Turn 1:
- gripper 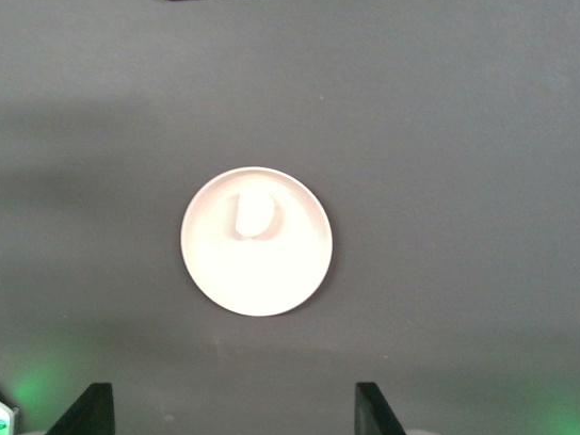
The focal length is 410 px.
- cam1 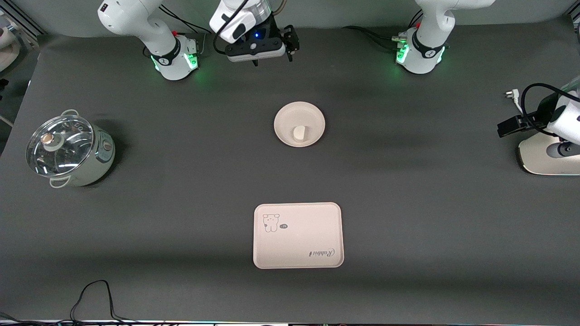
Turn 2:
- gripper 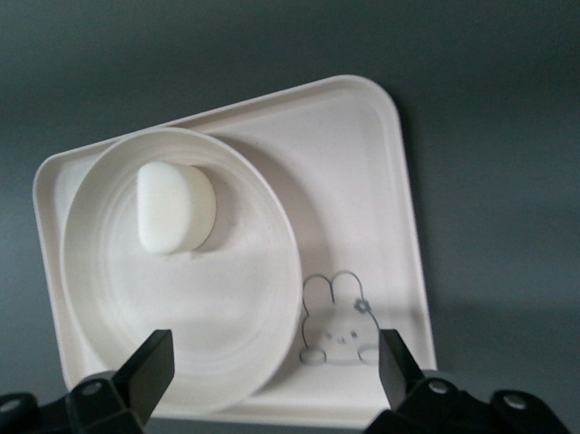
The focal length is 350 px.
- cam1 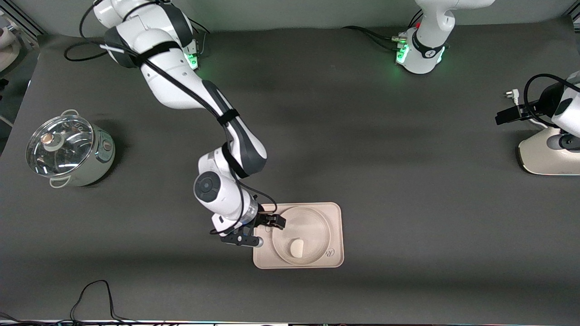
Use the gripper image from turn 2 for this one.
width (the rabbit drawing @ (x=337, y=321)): 47 mm.
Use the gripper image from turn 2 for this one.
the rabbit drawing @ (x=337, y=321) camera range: 226 mm.
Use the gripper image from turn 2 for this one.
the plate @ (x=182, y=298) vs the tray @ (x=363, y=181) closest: The tray.
